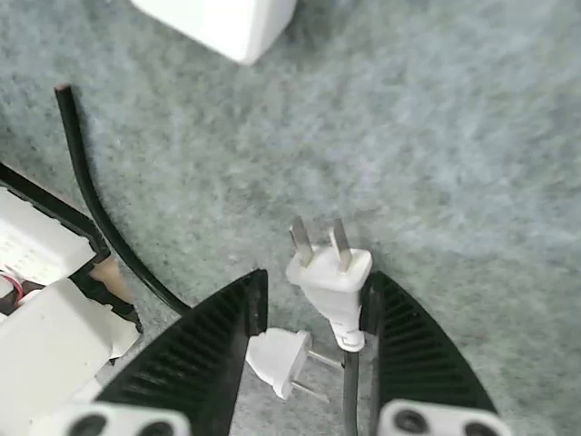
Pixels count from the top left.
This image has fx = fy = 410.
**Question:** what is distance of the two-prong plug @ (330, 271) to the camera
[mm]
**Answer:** About 116 millimetres from the camera.

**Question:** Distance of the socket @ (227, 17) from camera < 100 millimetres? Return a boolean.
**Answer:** true

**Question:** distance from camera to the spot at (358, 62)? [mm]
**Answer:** Depth: 94 millimetres.

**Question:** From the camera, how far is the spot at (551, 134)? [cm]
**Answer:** I'd estimate 8.7 centimetres.

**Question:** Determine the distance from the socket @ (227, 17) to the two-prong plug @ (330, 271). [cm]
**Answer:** 6.9 centimetres

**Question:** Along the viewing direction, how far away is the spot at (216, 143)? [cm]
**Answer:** Its depth is about 12.4 centimetres.

